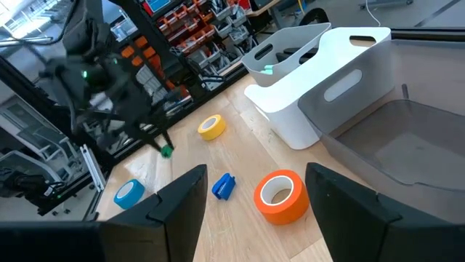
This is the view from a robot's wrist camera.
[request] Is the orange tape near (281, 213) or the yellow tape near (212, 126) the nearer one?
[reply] the orange tape
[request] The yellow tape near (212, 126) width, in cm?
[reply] about 6.3 cm
